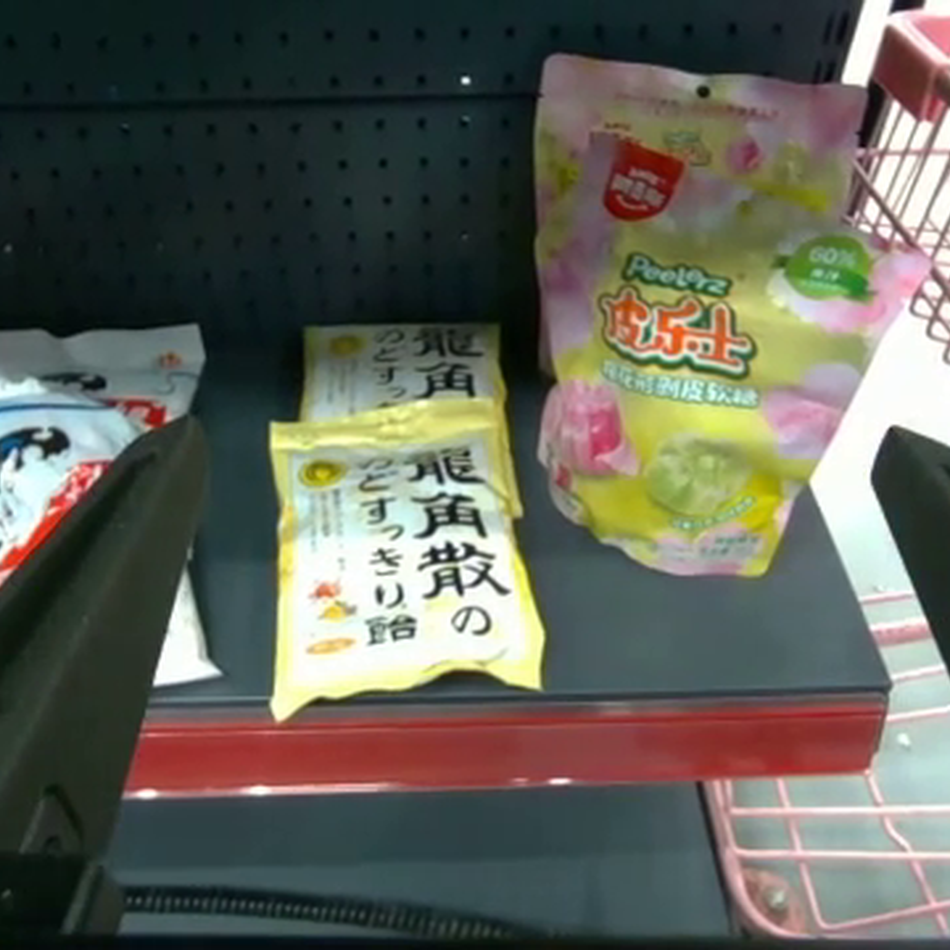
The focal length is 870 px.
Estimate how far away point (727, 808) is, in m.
0.723
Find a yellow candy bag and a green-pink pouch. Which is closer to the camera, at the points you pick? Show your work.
Yellow candy bag: pixel (399, 571), depth: about 41.6 cm
Green-pink pouch: pixel (697, 315), depth: about 37.3 cm
Comparison: 37.3 < 41.6
Closer to the camera: green-pink pouch
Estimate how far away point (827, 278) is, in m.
0.350
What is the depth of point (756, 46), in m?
0.457
